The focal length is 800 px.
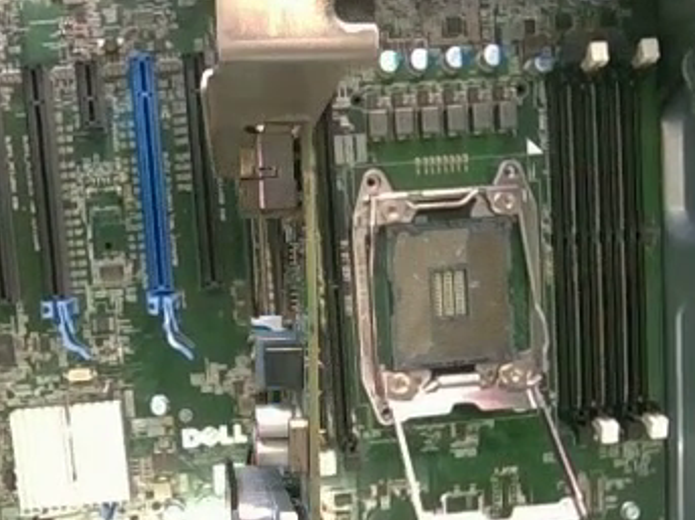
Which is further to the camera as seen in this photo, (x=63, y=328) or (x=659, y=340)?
(x=659, y=340)

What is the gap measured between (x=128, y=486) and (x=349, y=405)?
9.6 cm

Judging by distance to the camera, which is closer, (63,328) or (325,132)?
(63,328)

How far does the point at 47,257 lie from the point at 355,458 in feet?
0.485

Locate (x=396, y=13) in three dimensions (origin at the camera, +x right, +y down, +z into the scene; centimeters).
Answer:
(1.8, -9.6, 33.0)

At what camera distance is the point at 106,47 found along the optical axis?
308 mm

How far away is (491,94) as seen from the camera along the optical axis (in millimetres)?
337

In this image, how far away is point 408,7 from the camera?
33.1 cm

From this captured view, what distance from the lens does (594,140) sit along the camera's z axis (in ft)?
1.125

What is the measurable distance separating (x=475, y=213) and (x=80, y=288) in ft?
0.528

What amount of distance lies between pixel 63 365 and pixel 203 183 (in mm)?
91

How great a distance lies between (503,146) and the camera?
338 mm

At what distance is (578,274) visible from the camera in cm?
34.3

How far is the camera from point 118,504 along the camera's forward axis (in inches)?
12.12

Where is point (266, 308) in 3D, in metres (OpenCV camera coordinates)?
(-0.032, 0.019, 0.317)

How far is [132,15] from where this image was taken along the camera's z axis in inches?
12.26

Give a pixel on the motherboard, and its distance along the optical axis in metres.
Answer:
(73, 464), 0.302 metres
